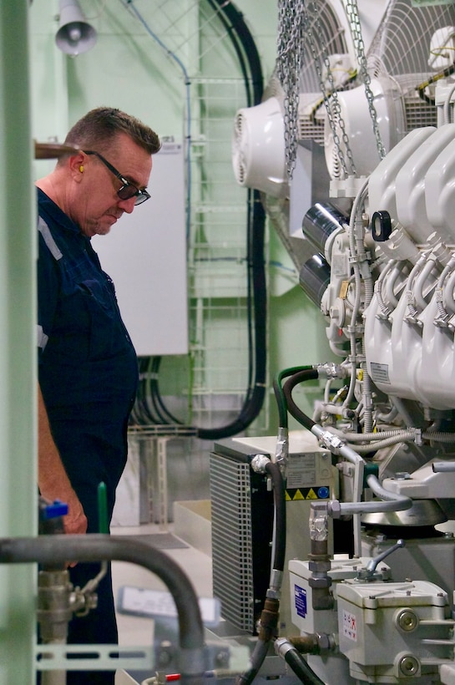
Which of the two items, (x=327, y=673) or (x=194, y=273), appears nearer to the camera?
(x=327, y=673)

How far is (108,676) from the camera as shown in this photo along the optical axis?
183 cm

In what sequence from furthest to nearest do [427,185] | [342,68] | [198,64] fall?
1. [198,64]
2. [342,68]
3. [427,185]

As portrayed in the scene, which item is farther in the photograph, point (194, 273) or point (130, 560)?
point (194, 273)

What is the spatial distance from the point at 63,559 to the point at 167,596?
0.34ft

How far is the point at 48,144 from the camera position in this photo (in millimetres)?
1038

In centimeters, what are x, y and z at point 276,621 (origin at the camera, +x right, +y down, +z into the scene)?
(15, 83, 279)

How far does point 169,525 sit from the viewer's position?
5.80 meters

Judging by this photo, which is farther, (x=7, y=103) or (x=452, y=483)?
(x=452, y=483)

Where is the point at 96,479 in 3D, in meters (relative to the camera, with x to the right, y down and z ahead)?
(-0.31, 0.32, 2.21)

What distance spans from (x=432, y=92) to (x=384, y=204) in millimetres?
1104

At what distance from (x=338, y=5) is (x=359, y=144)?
38.0 inches

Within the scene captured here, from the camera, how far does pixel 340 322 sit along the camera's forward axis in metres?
3.39

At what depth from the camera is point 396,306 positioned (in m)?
2.91

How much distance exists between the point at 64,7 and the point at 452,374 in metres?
3.55

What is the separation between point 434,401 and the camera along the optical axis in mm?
2713

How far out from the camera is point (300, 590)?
8.95 ft

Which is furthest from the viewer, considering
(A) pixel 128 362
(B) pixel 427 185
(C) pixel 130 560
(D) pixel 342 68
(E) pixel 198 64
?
(E) pixel 198 64

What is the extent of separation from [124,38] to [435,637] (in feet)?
14.9

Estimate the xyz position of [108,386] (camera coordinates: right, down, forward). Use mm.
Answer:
(-282, 104, 2238)

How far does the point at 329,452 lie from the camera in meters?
3.31

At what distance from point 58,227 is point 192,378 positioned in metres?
3.87

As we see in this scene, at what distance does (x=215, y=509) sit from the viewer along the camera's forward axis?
3.56m
